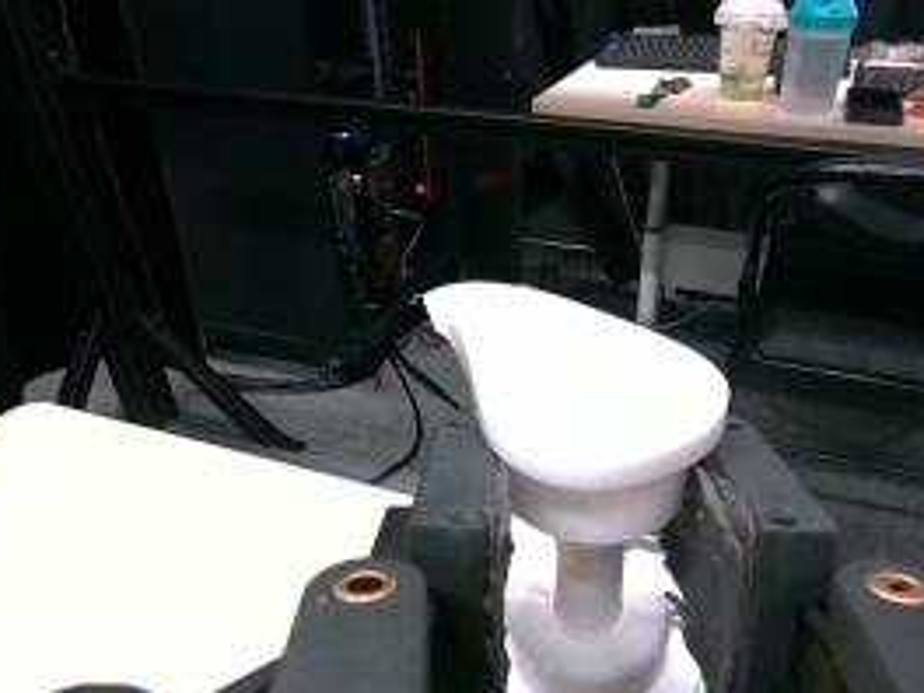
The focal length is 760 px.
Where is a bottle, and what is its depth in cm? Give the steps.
Location: (827, 40)
Endpoints: (789, 51), (844, 61)
Size in pixels = sqrt((844 - 789)^2 + (61 - 51)^2) = 56 px
Real size ≈ 7.5 cm
Distance = focal length * real size / size in pixels = 760 * 7.5 / 56 = 101.8 cm
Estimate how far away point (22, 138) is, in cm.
129.9
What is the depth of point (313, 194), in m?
1.60
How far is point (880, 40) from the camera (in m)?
1.43
